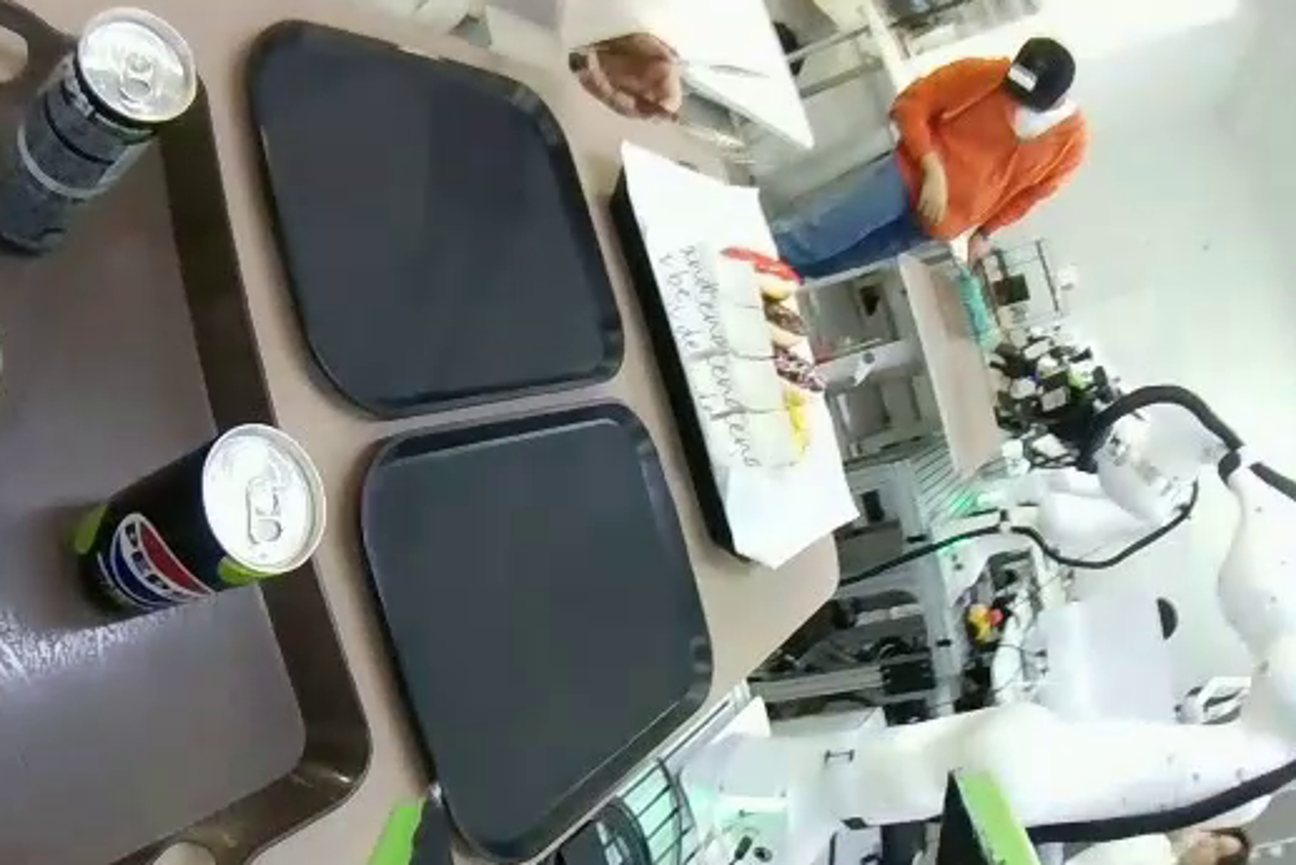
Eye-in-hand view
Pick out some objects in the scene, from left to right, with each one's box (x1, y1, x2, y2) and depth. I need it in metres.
black soda can: [75, 424, 326, 614], 0.283 m
black plastic tray: [248, 23, 622, 416], 0.579 m
black plastic tray: [361, 404, 712, 862], 0.595 m
black plastic tray: [609, 176, 750, 562], 0.813 m

